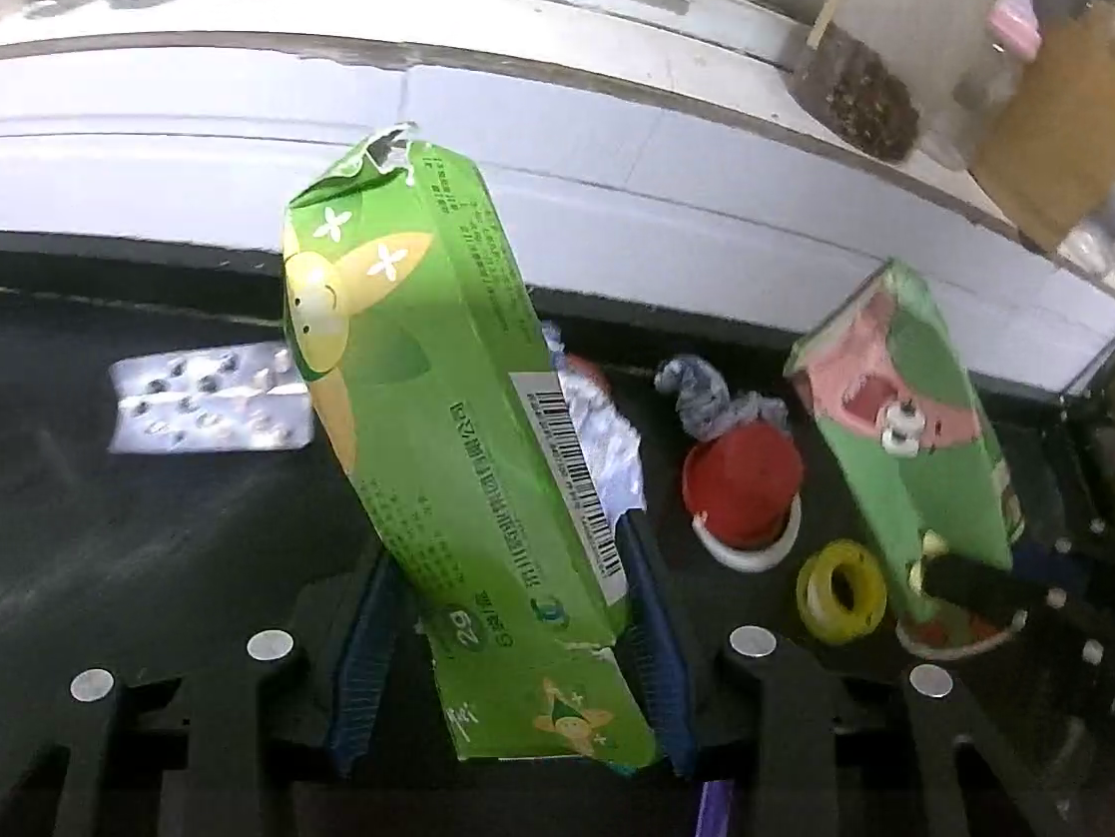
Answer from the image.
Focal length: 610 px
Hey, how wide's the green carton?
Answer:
4.0 centimeters
